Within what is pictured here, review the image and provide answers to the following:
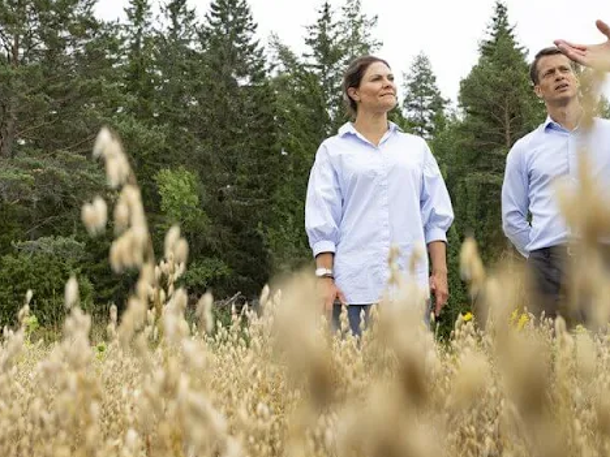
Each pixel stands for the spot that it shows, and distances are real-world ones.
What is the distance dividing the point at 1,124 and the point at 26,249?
4.37 meters

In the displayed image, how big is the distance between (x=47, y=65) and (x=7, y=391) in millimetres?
20780

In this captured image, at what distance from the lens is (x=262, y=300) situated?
140cm

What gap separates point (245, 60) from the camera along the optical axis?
2730cm

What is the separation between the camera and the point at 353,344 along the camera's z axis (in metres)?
1.52

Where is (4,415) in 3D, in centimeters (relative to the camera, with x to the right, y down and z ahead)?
(-45, 28, 104)

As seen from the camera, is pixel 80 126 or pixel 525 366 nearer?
pixel 525 366

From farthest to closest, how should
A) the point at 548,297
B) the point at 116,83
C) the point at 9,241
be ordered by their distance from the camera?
1. the point at 116,83
2. the point at 9,241
3. the point at 548,297

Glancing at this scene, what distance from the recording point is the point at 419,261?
2.29 ft

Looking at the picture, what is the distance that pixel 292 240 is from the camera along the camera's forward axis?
20857 mm

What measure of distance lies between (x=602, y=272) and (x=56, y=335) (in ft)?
29.2

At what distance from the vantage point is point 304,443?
2.55 ft

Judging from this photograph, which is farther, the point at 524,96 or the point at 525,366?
the point at 524,96

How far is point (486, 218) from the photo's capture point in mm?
20302

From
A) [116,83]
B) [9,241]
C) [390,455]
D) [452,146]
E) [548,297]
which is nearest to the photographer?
[390,455]

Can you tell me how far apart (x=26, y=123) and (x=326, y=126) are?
9.72m

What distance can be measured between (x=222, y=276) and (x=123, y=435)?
76.3 ft

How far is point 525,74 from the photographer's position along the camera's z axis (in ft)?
74.6

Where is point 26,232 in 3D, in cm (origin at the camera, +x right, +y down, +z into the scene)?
(-826, 12, 2066)

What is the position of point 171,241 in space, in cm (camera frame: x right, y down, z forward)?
(-18, 2, 93)

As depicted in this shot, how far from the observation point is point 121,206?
804mm

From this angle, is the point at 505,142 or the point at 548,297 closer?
the point at 548,297

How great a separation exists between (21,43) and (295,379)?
2123 cm
